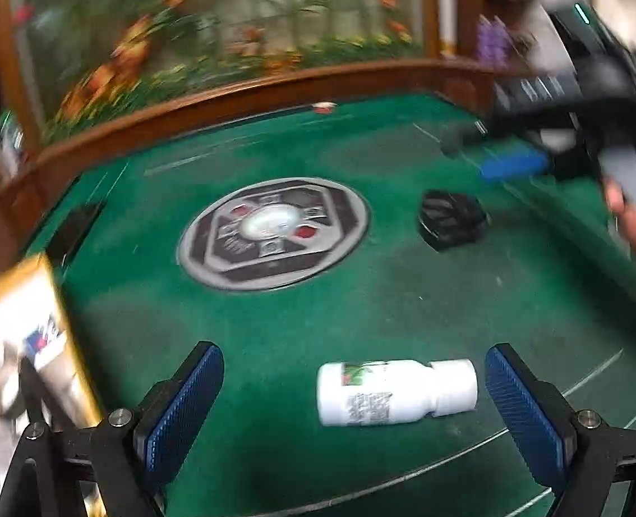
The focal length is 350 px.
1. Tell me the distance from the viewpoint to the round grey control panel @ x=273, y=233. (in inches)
13.0 inches, roughly.
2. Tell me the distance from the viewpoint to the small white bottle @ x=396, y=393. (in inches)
6.2 inches, roughly.
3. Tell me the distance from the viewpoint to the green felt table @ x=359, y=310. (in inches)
9.5 inches, roughly.
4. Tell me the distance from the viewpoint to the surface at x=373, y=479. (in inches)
5.9 inches, roughly.
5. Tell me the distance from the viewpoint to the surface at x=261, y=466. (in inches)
6.4 inches, roughly.
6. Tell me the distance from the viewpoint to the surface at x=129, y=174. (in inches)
21.2 inches, roughly.
